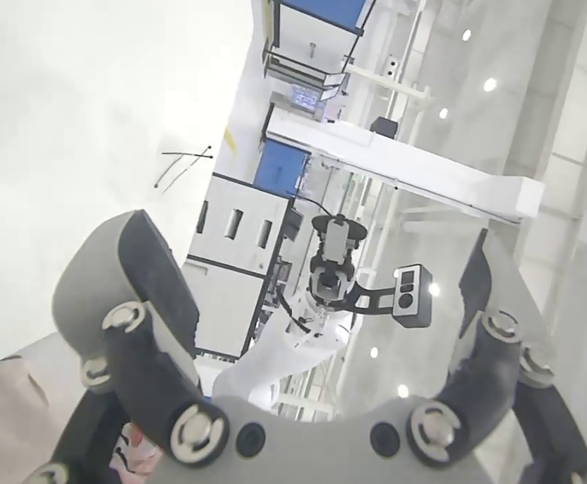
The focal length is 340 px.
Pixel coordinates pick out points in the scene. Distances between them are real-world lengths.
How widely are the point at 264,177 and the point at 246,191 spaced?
144.46 inches

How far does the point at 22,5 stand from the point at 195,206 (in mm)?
524

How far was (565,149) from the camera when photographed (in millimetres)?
4235

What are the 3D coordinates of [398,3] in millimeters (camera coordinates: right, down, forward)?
(1963, -4479, 5403)

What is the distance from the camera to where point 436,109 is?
5740 mm

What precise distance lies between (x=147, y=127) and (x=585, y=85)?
6.105 meters

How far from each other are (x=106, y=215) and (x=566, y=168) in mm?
5744

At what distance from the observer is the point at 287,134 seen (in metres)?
4.301

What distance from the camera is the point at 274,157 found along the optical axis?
187.28 inches

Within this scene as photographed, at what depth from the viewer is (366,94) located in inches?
225.08

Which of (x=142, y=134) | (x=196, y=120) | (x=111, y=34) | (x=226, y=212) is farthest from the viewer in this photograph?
(x=226, y=212)

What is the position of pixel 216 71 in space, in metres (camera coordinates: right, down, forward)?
(-0.139, -0.309, 0.561)

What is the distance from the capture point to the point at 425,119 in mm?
5789

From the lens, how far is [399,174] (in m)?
4.282

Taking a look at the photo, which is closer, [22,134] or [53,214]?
[22,134]

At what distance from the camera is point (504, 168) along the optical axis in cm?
454.7

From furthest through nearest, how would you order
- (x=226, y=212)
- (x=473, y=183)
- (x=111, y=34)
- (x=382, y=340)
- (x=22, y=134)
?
(x=382, y=340), (x=473, y=183), (x=226, y=212), (x=111, y=34), (x=22, y=134)

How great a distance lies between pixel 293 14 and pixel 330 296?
350.8cm

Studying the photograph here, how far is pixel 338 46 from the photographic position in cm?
314.2

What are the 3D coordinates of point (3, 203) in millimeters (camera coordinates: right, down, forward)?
(-194, -27, 228)

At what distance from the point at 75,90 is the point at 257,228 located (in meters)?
1.044

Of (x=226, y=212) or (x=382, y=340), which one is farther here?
(x=382, y=340)

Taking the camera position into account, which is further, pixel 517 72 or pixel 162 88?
pixel 517 72
